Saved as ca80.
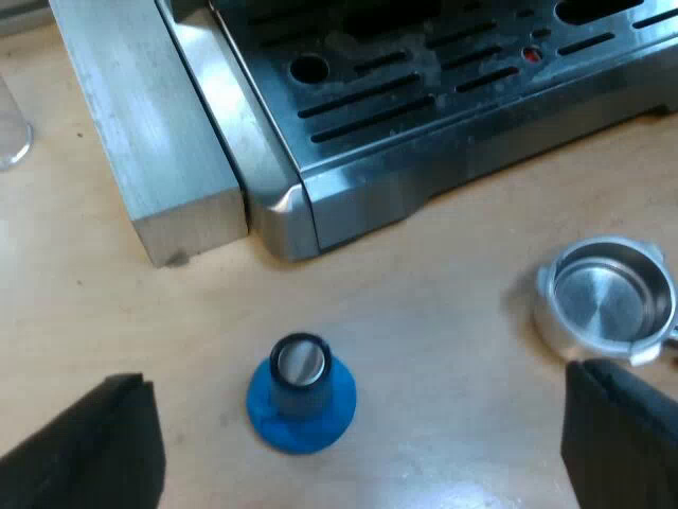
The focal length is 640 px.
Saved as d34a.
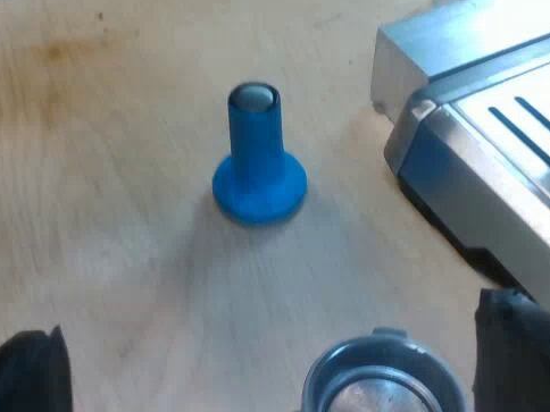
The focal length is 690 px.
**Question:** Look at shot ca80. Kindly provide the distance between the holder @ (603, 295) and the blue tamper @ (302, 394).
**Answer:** Roughly 0.166 m.

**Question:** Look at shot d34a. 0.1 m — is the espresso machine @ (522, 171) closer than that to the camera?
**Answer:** No.

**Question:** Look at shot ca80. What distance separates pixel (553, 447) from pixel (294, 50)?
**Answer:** Roughly 0.232 m.

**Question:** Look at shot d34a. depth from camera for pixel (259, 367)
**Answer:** Roughly 0.309 m.

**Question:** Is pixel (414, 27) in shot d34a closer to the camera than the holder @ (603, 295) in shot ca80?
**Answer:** No.

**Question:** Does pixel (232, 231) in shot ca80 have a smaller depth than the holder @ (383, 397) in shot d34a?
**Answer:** No.

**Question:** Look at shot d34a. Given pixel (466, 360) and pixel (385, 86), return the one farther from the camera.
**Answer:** Pixel (385, 86).

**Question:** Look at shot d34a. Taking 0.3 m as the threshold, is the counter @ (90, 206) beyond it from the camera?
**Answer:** Yes.

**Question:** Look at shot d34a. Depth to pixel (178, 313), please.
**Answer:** Roughly 0.328 m.

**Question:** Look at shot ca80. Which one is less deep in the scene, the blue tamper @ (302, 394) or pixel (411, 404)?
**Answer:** The blue tamper @ (302, 394).

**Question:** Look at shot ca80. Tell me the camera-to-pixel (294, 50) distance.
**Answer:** Roughly 0.326 m.

